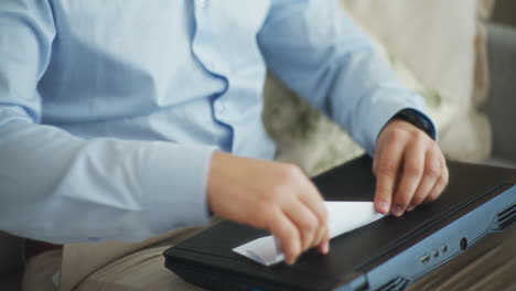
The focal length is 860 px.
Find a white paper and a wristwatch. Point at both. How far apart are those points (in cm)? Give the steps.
White paper: at (335, 223), depth: about 89.5 cm
Wristwatch: at (417, 121), depth: about 109.7 cm
Difference across the image: about 16.6 cm
Depth difference = 109.7 - 89.5 = 20.2 cm
Total distance = sqrt(difference across the image^2 + depth difference^2) = sqrt(16.6^2 + 20.2^2) = 26.1 cm
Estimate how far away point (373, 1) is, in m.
1.45
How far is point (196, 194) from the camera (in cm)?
83.9
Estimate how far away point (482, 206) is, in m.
0.94
